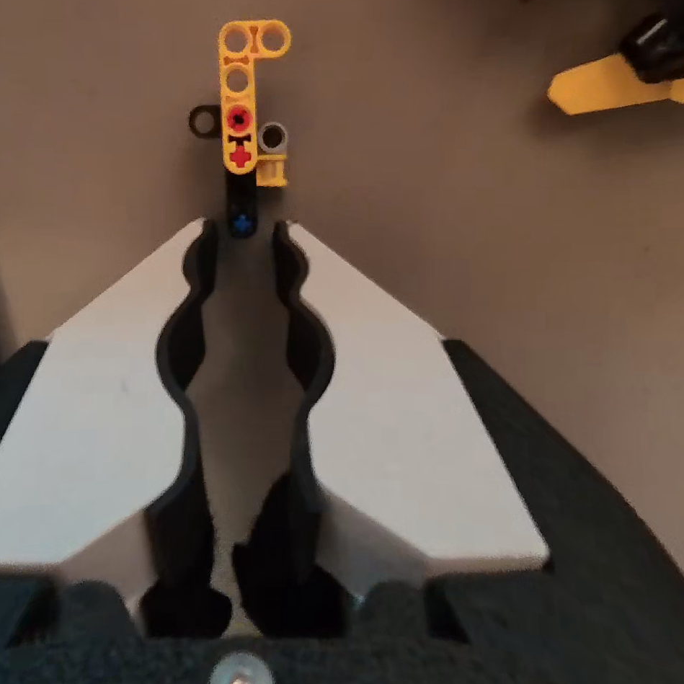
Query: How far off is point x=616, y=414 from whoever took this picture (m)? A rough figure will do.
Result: That's 0.19 m.
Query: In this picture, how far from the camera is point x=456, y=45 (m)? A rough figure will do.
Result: Its depth is about 0.15 m.
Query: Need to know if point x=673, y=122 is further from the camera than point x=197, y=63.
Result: Yes
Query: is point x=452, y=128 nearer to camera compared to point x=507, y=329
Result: Yes
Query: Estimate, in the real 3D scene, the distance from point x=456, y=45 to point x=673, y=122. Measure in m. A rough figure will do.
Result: That's roughly 0.06 m.
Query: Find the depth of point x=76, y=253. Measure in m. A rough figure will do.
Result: Roughly 0.15 m from the viewpoint.
